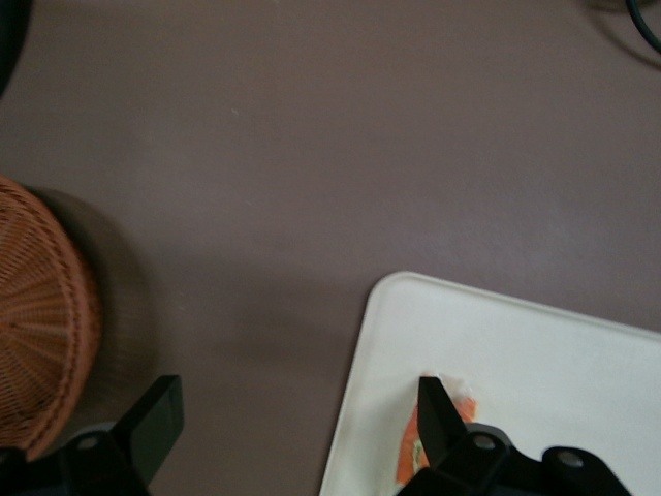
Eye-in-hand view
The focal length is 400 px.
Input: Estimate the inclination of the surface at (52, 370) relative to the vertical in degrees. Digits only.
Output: 85
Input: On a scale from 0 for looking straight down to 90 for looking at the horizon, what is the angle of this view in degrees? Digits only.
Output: 7
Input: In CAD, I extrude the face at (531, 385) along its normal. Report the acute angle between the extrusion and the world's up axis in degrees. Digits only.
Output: 0
